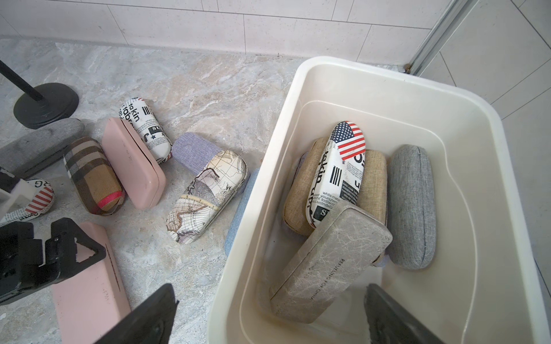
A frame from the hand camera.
1. To slide the grey fabric case @ column 411, row 205 to the nearest side edge of the photo, which way should it move, left or right?
[A] left [B] right
B
2. Does a leftward nudge carry the grey fabric case @ column 411, row 205 away from the centre or toward the centre of the image?
[A] toward the centre [B] away from the centre
A
